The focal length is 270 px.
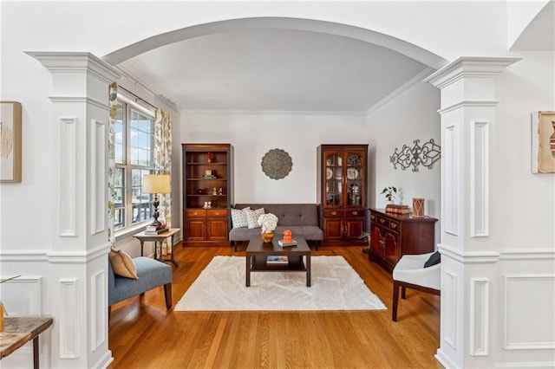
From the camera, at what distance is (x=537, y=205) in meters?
1.91

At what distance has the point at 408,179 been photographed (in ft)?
14.4

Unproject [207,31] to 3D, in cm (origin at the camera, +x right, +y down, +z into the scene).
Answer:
(-51, -111, 195)

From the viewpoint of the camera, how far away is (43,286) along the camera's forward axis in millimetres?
1850

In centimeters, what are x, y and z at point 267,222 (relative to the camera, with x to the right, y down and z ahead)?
(-14, 54, 381)

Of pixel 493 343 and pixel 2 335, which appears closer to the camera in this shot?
pixel 2 335

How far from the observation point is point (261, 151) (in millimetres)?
5961

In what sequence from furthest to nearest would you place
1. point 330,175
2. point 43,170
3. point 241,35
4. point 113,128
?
point 330,175, point 113,128, point 241,35, point 43,170

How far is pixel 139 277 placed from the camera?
2.64 meters

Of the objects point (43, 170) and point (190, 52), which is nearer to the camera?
point (43, 170)

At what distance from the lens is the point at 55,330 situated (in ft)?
5.93

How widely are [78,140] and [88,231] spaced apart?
2.00 ft

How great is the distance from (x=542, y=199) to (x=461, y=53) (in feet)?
3.89

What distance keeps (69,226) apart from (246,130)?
176 inches

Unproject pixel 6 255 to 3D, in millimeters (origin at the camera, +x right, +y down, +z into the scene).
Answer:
(-1854, 484, 1840)

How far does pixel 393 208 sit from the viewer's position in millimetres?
3992

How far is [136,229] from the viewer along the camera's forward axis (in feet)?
13.4

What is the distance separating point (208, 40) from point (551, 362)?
13.1ft

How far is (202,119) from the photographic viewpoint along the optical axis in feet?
19.4

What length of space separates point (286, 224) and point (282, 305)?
2.88 metres

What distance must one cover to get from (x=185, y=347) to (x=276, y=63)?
3232mm

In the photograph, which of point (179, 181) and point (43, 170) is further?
point (179, 181)

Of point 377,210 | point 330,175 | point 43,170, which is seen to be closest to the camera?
point 43,170
